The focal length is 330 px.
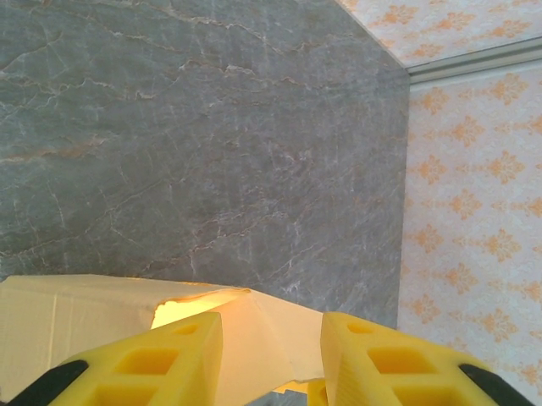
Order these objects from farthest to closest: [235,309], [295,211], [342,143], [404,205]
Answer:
[404,205], [342,143], [295,211], [235,309]

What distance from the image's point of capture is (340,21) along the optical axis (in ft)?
1.48

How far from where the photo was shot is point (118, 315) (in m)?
0.12

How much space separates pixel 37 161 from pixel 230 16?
0.687 feet

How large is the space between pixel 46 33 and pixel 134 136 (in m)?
0.08

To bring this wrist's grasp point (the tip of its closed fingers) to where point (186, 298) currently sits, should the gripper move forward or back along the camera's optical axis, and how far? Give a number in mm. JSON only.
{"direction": "forward", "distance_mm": 29}

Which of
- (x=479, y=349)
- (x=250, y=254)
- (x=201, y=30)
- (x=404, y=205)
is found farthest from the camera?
(x=404, y=205)

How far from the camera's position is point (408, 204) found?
27.63 inches

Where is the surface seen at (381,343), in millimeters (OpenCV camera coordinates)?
(25, 30, 71)

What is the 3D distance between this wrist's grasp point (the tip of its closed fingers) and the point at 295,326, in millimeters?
56

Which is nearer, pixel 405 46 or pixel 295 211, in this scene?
pixel 295 211

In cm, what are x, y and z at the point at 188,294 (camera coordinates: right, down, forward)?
(-2.9, 3.4, 12.5)

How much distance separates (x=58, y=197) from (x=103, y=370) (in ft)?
0.58

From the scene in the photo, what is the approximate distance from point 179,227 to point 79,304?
136mm

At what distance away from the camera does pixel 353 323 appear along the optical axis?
0.08m

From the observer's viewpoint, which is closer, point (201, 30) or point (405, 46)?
point (201, 30)

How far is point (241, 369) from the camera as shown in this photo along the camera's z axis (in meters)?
0.11

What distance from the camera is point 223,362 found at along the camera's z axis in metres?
0.10

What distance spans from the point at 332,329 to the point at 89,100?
0.700 ft

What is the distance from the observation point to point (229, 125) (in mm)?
308

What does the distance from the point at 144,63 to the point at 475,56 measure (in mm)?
624

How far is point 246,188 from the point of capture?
1.074ft

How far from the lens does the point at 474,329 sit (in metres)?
0.60

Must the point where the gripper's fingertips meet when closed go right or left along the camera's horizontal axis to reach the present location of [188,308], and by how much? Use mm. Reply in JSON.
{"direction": "left", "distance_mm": 30}

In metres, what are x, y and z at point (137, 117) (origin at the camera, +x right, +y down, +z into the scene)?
(-0.094, -0.063, 0.241)

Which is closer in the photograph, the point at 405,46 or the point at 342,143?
the point at 342,143

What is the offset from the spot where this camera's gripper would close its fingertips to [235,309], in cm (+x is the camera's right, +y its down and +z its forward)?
(-1.3, 0.5, 3.1)
